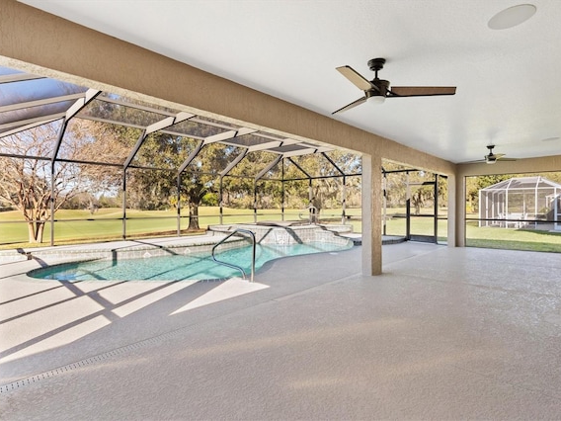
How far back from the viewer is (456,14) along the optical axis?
7.38 ft

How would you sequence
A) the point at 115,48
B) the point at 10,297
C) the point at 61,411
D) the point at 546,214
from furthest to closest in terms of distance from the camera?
the point at 546,214, the point at 10,297, the point at 115,48, the point at 61,411

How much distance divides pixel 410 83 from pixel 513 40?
1080 millimetres

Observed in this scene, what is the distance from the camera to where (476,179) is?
54.8 feet

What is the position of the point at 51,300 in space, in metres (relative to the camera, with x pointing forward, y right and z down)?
(4.30, -2.98, 1.18)

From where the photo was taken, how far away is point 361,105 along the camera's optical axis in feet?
13.9

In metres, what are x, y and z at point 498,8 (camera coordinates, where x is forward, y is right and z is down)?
(2.17, 1.47, -1.36)

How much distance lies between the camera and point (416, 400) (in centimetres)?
209

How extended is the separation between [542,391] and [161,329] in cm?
320

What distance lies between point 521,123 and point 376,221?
2759mm

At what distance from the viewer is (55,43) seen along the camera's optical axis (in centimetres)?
234

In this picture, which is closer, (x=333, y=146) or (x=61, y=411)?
(x=61, y=411)

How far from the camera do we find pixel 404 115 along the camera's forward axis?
470cm

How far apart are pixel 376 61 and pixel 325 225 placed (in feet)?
31.6

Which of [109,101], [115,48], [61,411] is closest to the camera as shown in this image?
[61,411]

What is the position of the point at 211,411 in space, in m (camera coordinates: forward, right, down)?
(2.00, -0.42, 1.23)

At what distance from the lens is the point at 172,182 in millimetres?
13115

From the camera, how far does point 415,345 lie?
2.91 meters

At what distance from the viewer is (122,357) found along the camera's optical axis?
2.73 m

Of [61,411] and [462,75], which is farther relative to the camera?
[462,75]

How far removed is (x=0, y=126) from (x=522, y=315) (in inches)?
396

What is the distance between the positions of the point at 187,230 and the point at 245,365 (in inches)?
438

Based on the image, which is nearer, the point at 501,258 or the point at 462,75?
the point at 462,75
